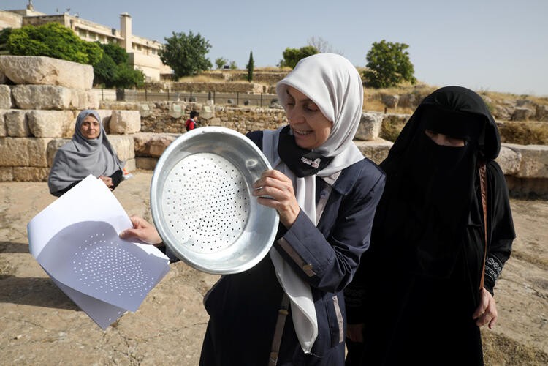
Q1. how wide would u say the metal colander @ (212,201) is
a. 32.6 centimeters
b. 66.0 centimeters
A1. a

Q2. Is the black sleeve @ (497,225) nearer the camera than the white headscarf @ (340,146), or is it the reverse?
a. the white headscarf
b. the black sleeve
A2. a

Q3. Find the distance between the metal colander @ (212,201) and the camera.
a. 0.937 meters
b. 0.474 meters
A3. a

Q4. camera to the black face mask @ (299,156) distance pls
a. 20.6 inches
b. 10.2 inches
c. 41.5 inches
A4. c

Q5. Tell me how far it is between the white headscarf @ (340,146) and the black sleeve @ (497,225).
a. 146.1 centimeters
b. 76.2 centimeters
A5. b

